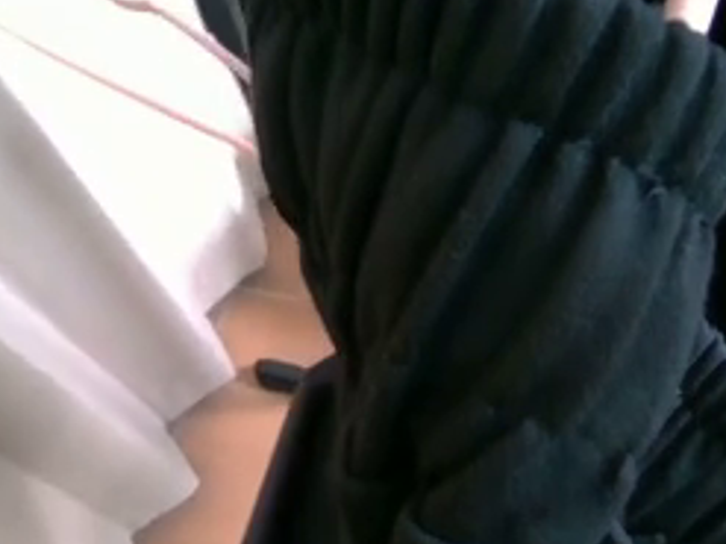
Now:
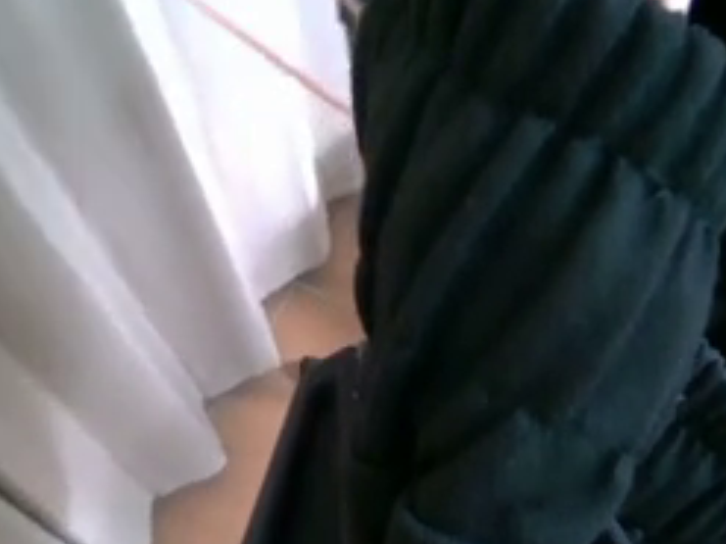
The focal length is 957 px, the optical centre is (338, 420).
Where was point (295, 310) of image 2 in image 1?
[241, 314]
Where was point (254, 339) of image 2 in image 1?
[204, 355]
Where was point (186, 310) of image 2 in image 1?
[124, 341]
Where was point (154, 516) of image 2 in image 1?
out of view
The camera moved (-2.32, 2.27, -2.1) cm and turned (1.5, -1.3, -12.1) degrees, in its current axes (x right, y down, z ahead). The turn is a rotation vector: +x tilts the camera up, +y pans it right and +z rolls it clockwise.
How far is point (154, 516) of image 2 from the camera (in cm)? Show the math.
In image 1: out of view, so can't triangulate
Estimated depth ≈ 142.7 cm
